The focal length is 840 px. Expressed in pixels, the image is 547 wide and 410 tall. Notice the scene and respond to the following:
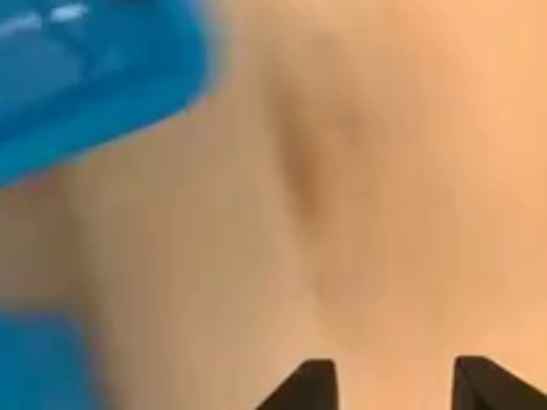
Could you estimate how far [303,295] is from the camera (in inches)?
6.59

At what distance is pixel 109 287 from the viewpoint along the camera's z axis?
17.2 centimetres

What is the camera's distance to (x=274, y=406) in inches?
3.47

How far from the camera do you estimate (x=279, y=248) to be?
0.548 feet

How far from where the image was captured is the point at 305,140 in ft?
0.54

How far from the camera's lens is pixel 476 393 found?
93mm

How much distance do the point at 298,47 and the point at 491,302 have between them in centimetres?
6.3

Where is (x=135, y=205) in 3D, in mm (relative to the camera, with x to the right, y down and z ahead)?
(-27, 0, 170)

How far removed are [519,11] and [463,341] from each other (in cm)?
6.5

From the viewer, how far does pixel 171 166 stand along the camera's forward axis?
168 mm

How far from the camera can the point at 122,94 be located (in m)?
0.17

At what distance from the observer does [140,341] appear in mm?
172

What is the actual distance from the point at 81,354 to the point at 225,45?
69mm

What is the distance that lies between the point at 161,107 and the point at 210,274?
66 millimetres

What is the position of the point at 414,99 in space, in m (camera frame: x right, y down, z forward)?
(0.027, -0.020, 0.161)

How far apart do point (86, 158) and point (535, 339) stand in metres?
0.10

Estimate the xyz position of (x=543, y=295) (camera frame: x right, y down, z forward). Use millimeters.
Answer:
(53, 18, 162)

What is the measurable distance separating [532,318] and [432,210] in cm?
2.9
